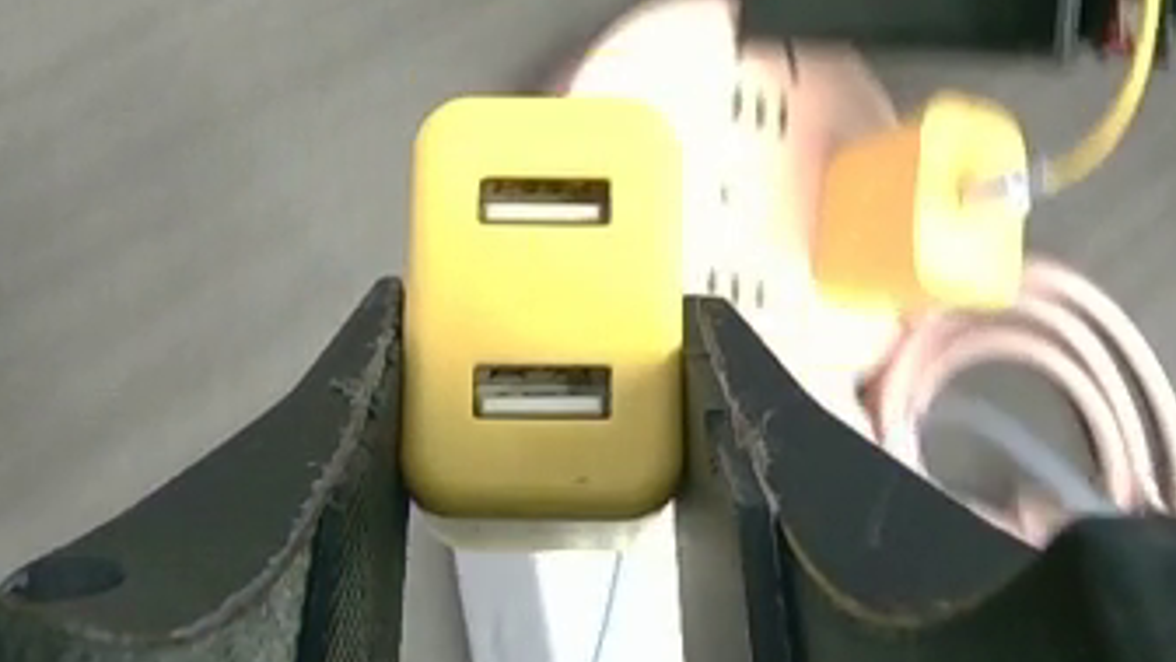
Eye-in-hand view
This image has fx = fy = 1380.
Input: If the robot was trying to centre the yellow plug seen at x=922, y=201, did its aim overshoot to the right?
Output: No.
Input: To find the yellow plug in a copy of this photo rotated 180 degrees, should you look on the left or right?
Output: Left.
